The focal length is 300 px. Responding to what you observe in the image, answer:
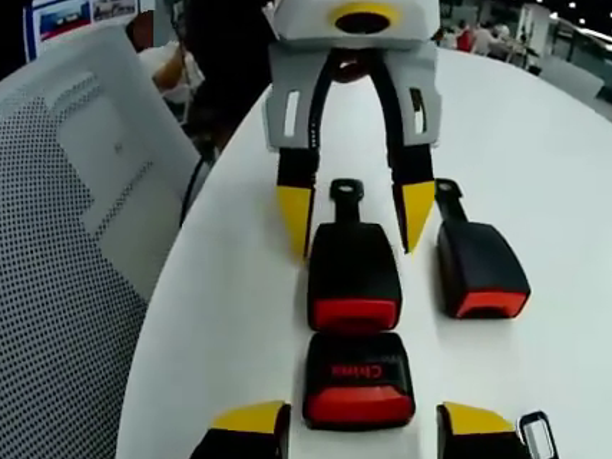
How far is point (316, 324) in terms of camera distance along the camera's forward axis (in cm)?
16.0

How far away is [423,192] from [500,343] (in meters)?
0.11

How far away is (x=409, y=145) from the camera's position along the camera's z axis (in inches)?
6.83

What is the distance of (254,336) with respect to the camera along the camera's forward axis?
0.569 ft

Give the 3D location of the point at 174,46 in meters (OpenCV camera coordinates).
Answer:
(-0.981, -1.299, 1.734)

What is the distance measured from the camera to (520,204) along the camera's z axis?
0.849ft

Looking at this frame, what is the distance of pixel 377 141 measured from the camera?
356 mm

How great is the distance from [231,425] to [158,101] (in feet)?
0.99

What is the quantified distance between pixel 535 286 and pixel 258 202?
24.4 centimetres

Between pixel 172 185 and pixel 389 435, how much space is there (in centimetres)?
28.5

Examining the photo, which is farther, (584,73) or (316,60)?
(584,73)

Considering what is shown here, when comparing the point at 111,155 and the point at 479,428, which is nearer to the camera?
the point at 479,428

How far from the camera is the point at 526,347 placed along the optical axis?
0.15 m

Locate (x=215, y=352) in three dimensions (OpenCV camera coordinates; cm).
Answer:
(-5.6, 7.1, 16.6)

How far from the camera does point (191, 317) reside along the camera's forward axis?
0.18 m

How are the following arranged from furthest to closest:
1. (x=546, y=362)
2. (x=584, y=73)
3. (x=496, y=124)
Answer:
(x=584, y=73) > (x=496, y=124) > (x=546, y=362)

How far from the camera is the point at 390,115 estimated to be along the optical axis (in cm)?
17.7

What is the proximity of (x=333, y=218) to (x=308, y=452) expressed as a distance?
17.6 centimetres

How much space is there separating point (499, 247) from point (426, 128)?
0.305 ft

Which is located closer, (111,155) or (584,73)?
(111,155)

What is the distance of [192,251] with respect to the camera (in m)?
0.23

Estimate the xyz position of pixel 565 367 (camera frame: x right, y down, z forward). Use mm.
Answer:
(168, 89, 129)

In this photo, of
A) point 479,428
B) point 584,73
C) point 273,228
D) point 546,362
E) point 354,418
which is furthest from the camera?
point 584,73
